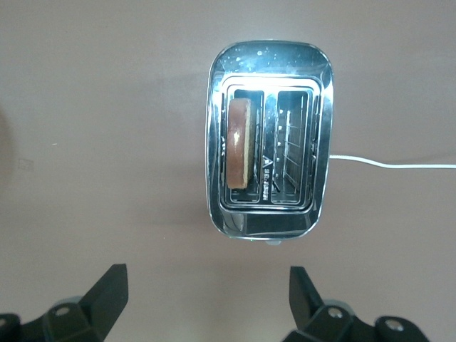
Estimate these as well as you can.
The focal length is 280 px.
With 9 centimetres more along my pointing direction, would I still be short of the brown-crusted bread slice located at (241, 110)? Yes
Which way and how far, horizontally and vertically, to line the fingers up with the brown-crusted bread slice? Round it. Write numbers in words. Right two centimetres / up eleven centimetres
